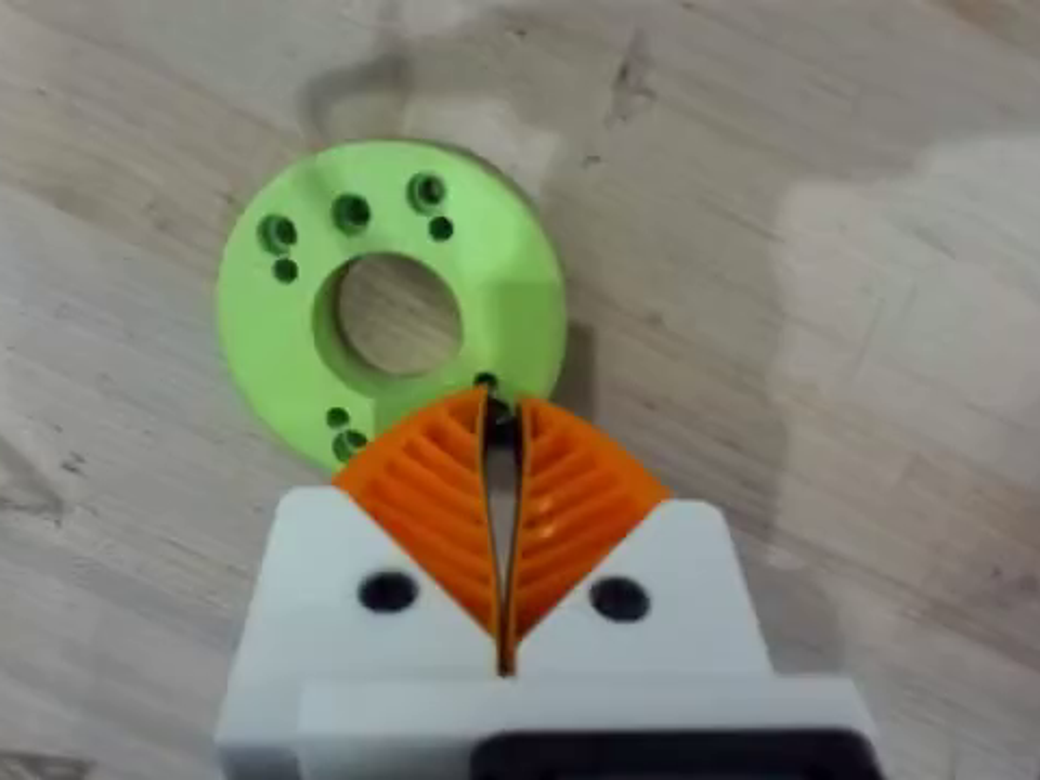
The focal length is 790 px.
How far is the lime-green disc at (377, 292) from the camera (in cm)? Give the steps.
Real span ≈ 8.7 cm
Opposite edges: (225, 346), (544, 235)
Span in pixels = sqrt((544 - 225)^2 + (346 - 235)^2) = 338 px
Depth = focal length * real span / span in pixels = 790 * 8.7 / 338 = 20.3 cm
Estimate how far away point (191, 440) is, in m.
0.237
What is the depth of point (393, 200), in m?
0.193
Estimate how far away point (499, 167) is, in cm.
20.7
